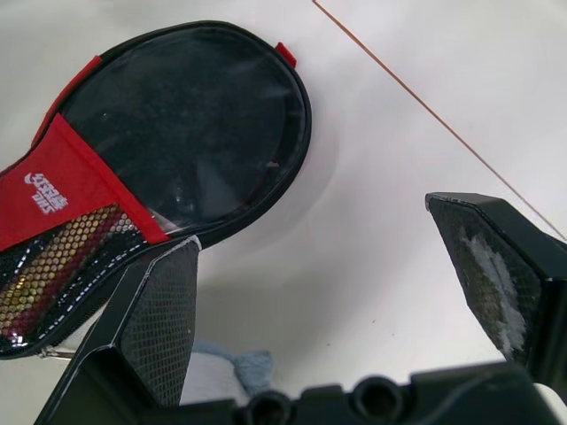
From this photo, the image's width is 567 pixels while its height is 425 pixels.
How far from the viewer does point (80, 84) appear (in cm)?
24.3

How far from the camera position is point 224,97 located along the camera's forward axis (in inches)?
10.18

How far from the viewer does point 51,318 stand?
8.08 inches

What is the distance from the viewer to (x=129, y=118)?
239 millimetres

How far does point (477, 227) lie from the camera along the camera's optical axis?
7.6 centimetres

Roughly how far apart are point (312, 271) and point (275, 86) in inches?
5.64

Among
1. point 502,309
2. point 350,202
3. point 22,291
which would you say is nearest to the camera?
point 502,309

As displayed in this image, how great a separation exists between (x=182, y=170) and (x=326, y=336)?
147mm

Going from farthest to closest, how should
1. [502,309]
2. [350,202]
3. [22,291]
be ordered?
[350,202]
[22,291]
[502,309]

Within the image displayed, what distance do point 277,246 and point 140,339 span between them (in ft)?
0.597

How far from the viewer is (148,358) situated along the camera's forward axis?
0.219 feet

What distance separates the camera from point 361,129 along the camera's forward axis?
0.287 m

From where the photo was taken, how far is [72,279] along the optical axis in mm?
212

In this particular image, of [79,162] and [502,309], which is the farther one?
[79,162]

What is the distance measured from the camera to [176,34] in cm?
26.7

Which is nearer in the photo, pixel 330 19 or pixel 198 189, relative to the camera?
pixel 198 189

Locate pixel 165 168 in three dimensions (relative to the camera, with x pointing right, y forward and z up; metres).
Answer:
(-0.076, 0.233, 0.029)

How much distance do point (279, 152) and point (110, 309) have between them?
0.198m

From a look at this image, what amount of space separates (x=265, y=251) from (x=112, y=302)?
177 millimetres

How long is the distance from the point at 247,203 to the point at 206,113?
74 mm

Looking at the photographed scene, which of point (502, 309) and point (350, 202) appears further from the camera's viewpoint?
point (350, 202)

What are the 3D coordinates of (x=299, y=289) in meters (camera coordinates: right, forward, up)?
(0.013, 0.239, -0.052)

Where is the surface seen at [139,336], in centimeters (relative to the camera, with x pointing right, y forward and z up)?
(-2.6, 6.5, -2.3)
